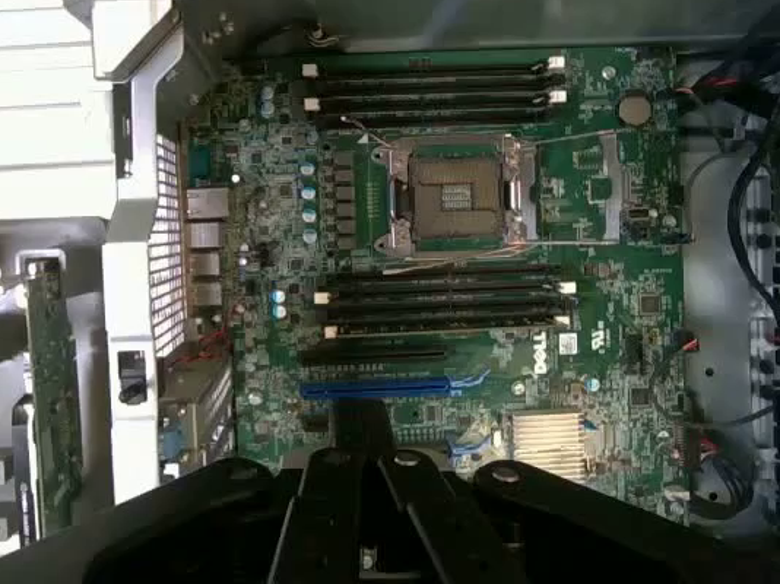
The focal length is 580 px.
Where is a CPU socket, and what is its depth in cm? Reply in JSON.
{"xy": [456, 189], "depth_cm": 35.4}
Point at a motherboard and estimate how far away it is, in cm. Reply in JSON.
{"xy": [443, 237], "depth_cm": 35.3}
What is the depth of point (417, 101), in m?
0.352
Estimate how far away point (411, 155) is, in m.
0.353
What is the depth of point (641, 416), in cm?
35.7
